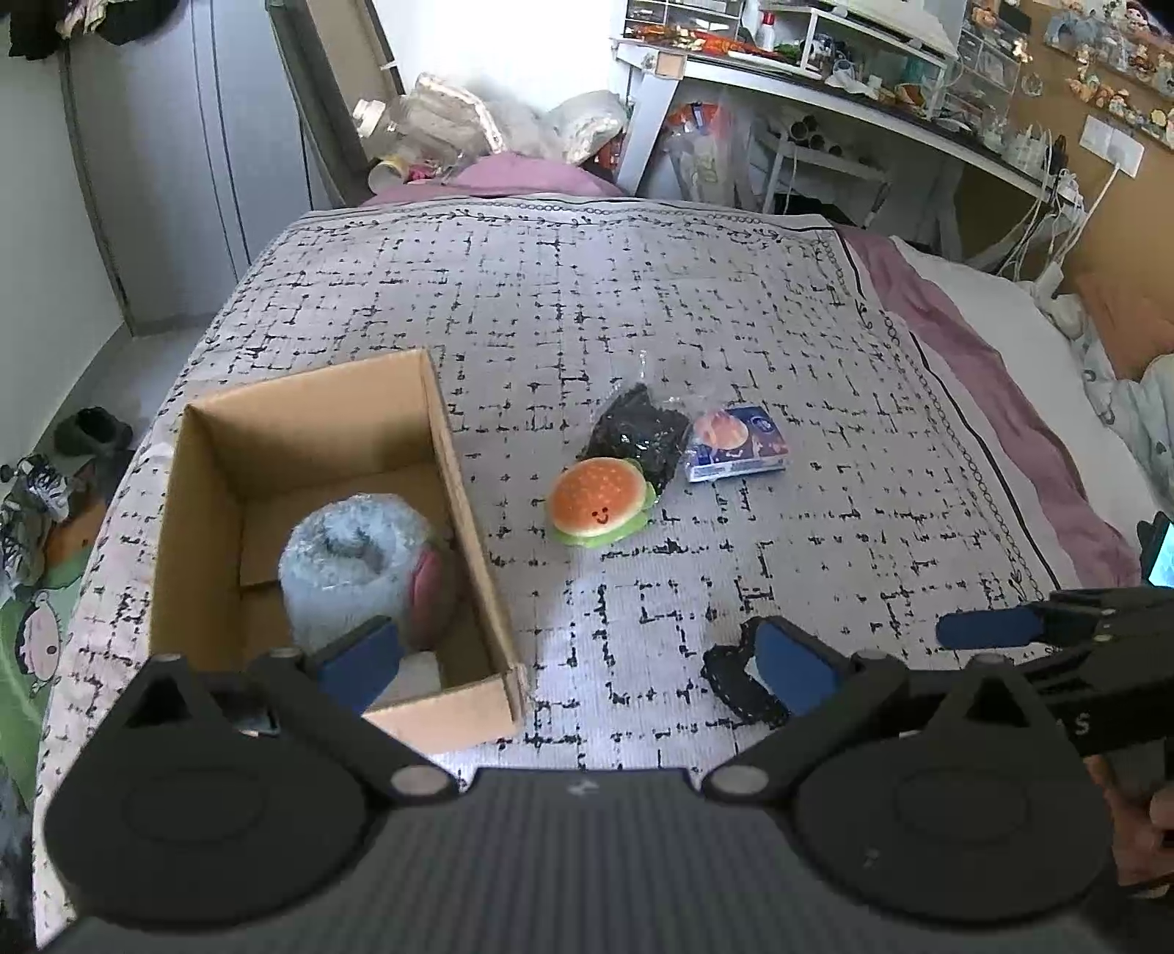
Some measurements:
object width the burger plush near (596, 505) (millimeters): 60
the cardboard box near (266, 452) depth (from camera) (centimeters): 29.5
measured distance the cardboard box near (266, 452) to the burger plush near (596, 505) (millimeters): 203
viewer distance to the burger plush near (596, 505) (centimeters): 30.1
